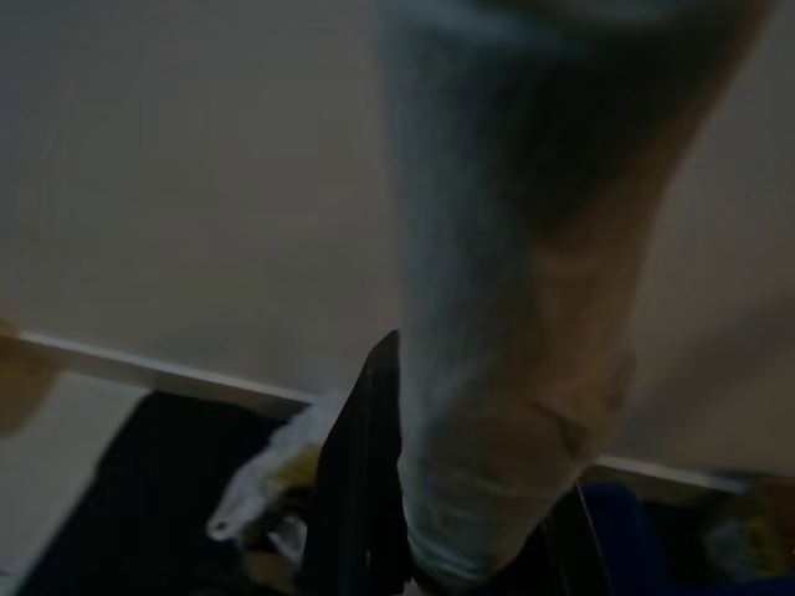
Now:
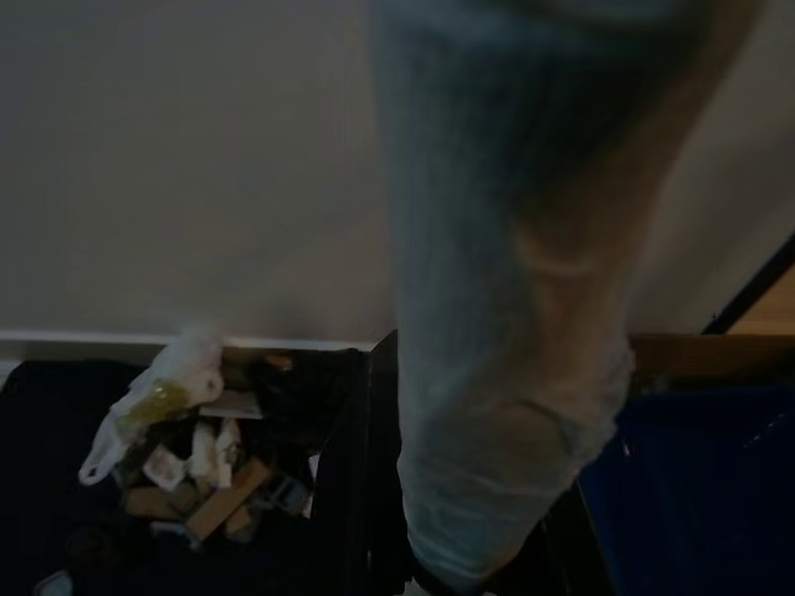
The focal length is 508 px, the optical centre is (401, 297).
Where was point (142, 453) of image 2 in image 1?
[272, 517]
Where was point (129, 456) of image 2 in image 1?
[262, 517]
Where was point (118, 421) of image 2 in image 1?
[261, 479]
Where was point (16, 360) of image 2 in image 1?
[146, 388]
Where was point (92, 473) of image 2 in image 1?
[220, 527]
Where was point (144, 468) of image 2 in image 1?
[270, 534]
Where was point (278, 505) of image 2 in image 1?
out of view
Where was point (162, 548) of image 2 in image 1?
out of view
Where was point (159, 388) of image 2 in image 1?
[307, 450]
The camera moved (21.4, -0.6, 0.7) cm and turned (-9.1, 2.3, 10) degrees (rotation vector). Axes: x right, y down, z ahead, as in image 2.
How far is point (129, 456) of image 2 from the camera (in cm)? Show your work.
In image 1: (262, 517)
Lens distortion: small
Corrected for the turn = (262, 517) rotated by (9.1, -2.3, -10) degrees = (280, 450)
Parallax in x = 280 - 129 = 151 px
Pixels from centre = 280 - 401 = -121 px
Depth = (focal length · move right - pixels from centre · move ahead) / parallax = (508 · 21.4 - (-121) · 0.7) / 151 = (10871.2 - (-84.7)) / 151 = 10955.9 / 151 = 72.6 cm
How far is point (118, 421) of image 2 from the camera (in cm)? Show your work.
In image 1: (261, 479)
Lens distortion: small
Corrected for the turn = (261, 479) rotated by (9.1, -2.3, -10) degrees = (272, 416)
Parallax in x = 272 - 118 = 154 px
Pixels from centre = 272 - 401 = -129 px
Depth = (focal length · move right - pixels from centre · move ahead) / parallax = (508 · 21.4 - (-129) · 0.7) / 154 = (10871.2 - (-90.3)) / 154 = 10961.5 / 154 = 71.2 cm
